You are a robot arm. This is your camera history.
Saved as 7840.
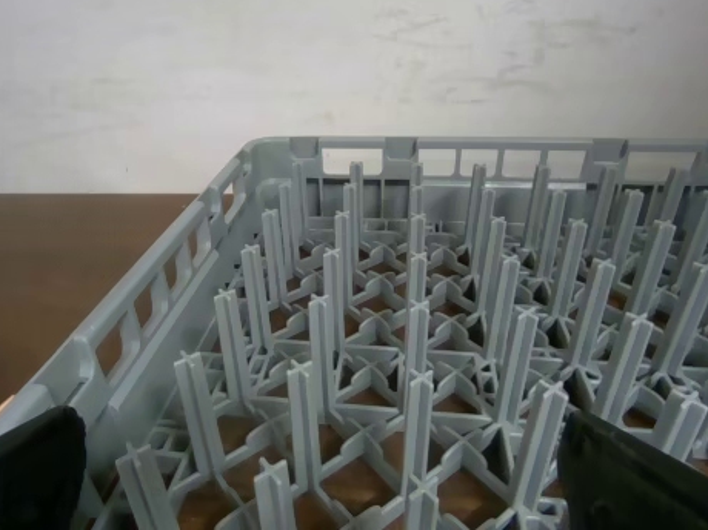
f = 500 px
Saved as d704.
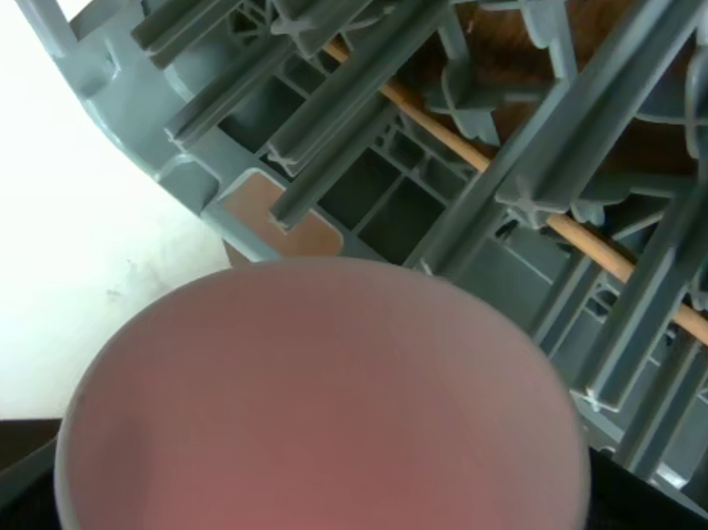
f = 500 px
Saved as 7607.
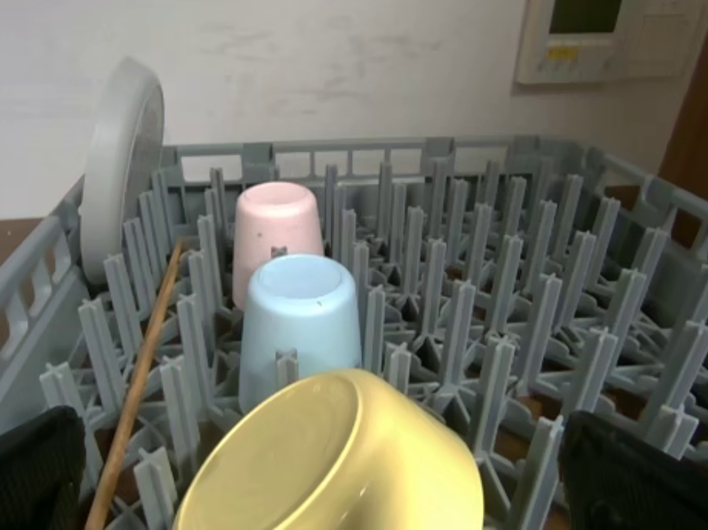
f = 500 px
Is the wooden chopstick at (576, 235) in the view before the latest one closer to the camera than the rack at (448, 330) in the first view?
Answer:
yes
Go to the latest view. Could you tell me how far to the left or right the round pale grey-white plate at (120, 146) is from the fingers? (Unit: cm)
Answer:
left: 13.7
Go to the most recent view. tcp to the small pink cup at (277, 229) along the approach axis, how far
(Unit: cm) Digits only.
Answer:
25.7
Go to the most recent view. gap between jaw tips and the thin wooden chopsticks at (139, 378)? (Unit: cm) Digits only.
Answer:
25.6
